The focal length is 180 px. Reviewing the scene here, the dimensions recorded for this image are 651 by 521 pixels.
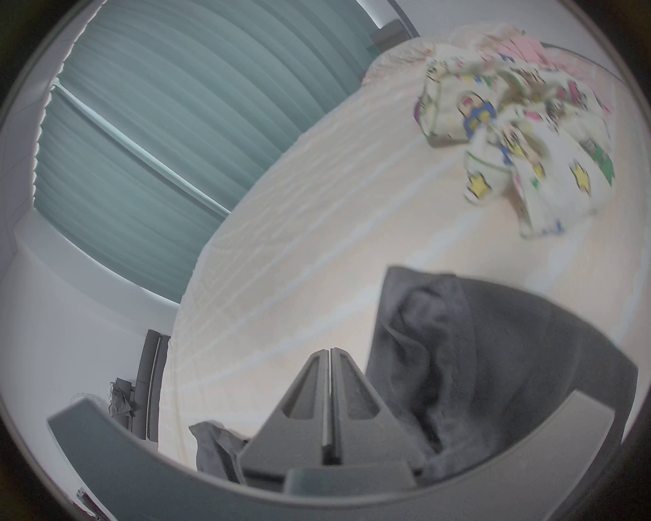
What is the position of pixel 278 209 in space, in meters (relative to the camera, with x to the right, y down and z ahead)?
(-0.117, -0.128, 0.423)

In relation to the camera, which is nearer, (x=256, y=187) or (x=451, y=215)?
(x=451, y=215)

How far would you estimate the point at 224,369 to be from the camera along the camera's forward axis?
0.829 ft

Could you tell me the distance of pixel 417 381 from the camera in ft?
0.301

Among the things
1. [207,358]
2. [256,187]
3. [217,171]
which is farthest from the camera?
[217,171]

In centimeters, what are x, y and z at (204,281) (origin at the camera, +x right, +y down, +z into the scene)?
(-48.5, 8.3, 62.3)

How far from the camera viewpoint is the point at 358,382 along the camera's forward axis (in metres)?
0.064

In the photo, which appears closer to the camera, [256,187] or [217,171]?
[256,187]

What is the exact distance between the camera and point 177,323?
2.305 feet

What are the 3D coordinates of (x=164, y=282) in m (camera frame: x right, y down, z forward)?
(-1.863, 0.248, 1.600)

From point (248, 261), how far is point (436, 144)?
41.9 cm

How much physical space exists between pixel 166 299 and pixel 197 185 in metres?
1.619

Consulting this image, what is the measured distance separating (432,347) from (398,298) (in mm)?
42

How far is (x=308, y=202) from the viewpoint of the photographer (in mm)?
330

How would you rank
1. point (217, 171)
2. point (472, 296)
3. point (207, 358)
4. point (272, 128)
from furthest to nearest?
point (217, 171), point (272, 128), point (207, 358), point (472, 296)

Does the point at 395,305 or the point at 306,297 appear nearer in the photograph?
the point at 395,305

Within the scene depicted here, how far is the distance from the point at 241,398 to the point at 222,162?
139.1cm

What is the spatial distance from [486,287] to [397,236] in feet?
0.308

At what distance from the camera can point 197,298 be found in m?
0.589

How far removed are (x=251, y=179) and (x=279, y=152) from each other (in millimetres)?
293

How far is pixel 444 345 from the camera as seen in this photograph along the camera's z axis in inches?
3.63

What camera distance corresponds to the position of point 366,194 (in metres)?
0.229

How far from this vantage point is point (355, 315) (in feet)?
0.517
